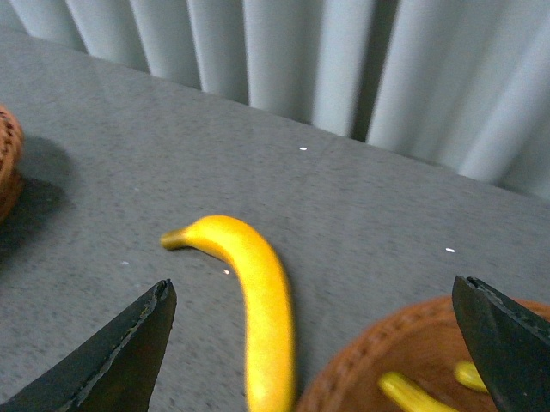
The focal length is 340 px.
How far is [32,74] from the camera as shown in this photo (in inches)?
20.98

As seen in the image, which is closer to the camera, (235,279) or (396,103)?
(235,279)

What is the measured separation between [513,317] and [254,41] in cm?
41.1

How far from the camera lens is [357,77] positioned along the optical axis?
37.9cm

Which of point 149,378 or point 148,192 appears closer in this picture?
point 149,378

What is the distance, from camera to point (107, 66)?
1.821ft

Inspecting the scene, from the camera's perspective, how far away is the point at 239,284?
0.957 ft

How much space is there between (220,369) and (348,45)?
0.33 meters

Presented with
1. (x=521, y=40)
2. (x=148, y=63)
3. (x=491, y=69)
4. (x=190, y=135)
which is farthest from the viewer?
(x=148, y=63)

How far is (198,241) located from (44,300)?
135 mm

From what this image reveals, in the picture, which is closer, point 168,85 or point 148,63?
point 168,85

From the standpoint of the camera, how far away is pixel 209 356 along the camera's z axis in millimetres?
253

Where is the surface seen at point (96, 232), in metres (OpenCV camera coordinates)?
(-0.174, 0.021, 0.330)

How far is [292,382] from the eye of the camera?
0.717 feet

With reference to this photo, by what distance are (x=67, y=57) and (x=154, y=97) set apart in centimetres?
21.0

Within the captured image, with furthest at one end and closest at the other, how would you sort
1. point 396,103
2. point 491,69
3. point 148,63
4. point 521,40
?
1. point 148,63
2. point 396,103
3. point 491,69
4. point 521,40

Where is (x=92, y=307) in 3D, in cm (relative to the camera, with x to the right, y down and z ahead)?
(-15.0, 8.0, 27.9)

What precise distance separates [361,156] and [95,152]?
0.32 metres

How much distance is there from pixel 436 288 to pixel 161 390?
0.750 feet

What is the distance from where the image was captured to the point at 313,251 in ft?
1.03

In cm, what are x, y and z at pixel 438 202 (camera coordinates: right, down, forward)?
(17.1, -0.8, 35.7)

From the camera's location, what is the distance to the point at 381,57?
1.206ft

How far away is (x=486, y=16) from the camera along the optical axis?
1.023 ft
